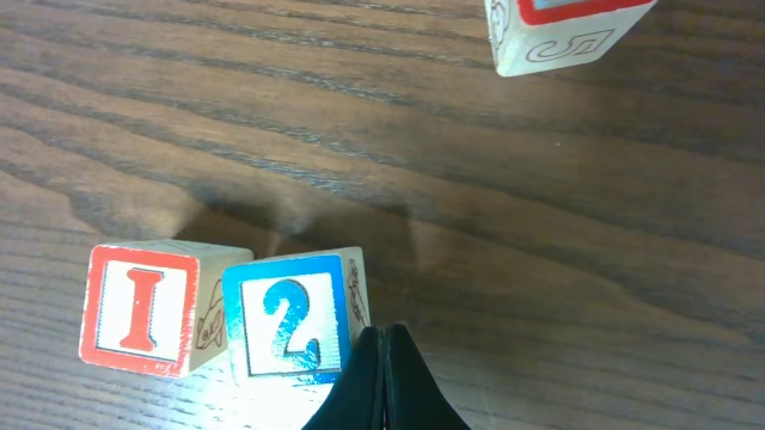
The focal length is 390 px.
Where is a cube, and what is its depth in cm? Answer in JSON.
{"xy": [295, 303], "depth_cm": 8.6}
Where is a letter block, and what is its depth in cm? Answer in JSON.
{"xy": [551, 35], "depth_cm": 9.0}
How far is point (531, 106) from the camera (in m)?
0.114
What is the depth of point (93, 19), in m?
0.133
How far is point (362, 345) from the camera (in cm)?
8.2
